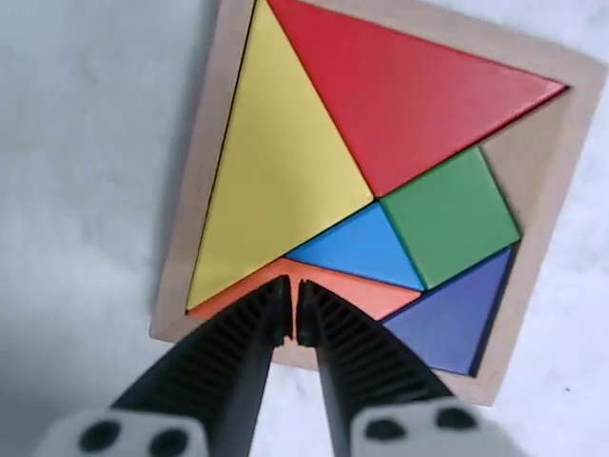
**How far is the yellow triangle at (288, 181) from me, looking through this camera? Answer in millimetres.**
130 millimetres

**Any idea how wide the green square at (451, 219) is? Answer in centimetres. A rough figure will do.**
3 centimetres

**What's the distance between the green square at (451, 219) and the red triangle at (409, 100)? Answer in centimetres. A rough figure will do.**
4 centimetres

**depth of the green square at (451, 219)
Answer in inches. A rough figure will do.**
5 inches

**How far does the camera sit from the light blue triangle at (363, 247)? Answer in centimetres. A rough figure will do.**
13 centimetres

